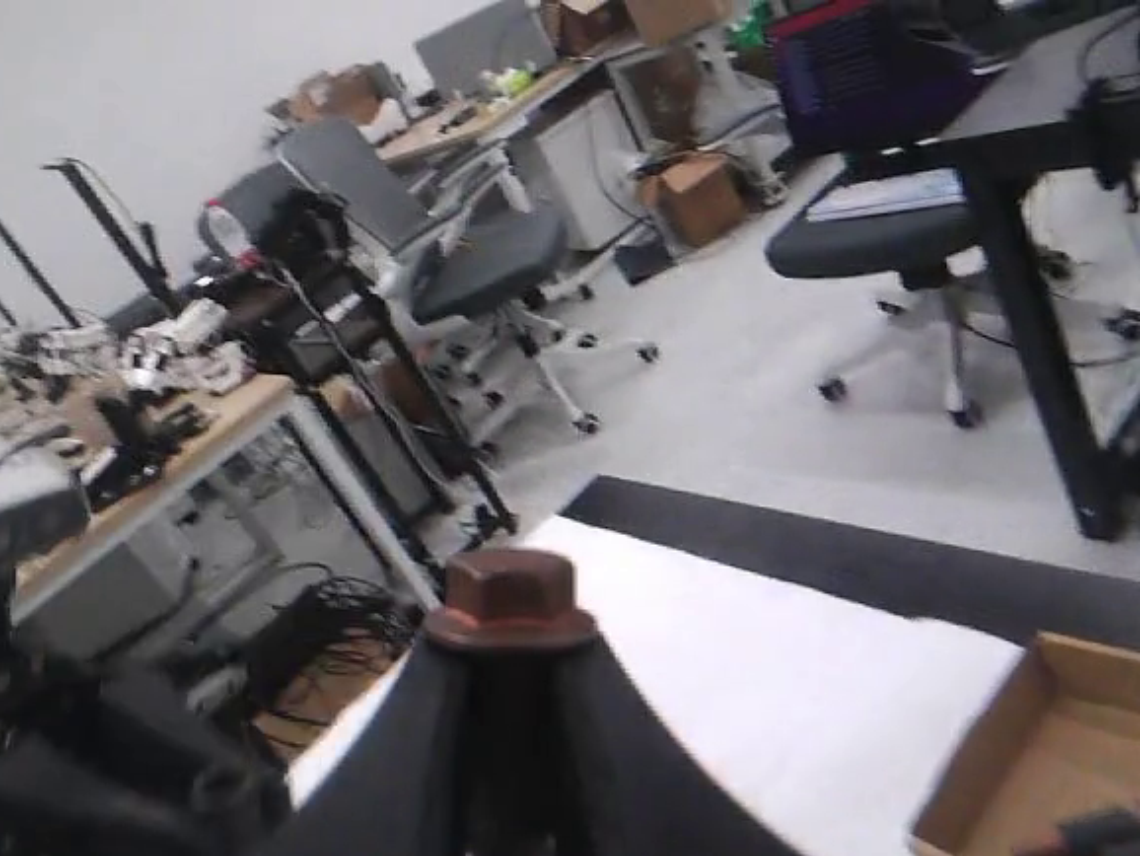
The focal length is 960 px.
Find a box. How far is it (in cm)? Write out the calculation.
Pixel: (695, 196)
Endpoints: (676, 166), (713, 240)
Apparent span = √((713 - 676)² + (240 - 166)²) = 83 px
True span ≈ 28.4 cm
Depth = focal length × true span / apparent span = 960 × 28.4 / 83 = 328.5 cm
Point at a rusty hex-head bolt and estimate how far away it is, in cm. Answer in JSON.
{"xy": [511, 596], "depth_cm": 10.9}
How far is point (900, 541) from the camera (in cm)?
73.5
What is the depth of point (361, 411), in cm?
257.4
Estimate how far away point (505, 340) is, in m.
3.307
